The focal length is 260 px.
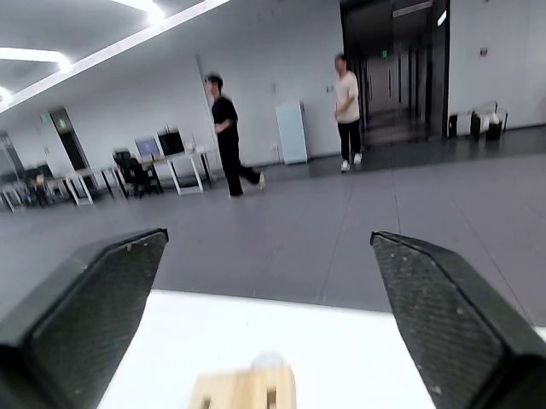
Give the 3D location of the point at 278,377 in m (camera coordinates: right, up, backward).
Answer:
(0.009, -0.218, -0.359)

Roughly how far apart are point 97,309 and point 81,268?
0.011 metres

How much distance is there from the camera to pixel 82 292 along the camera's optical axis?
0.194 feet

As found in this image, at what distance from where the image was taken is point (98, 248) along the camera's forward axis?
0.068 metres

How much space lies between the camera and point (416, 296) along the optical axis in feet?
0.246

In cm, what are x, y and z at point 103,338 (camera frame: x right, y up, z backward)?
(-4.3, -3.0, -6.6)

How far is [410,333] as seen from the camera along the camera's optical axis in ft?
0.258

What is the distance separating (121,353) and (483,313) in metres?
0.092

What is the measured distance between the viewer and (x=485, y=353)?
5.4 cm

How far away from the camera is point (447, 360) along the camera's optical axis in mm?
63

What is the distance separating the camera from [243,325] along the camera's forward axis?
45.9cm

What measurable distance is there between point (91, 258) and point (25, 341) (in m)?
0.023

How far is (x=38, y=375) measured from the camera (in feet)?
0.156

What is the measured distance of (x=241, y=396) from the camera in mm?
343

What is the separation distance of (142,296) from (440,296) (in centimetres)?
8.7

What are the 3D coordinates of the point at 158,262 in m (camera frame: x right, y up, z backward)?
(-0.042, -0.016, -0.096)

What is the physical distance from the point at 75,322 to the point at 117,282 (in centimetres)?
1.5

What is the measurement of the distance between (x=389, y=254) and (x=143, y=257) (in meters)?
0.083
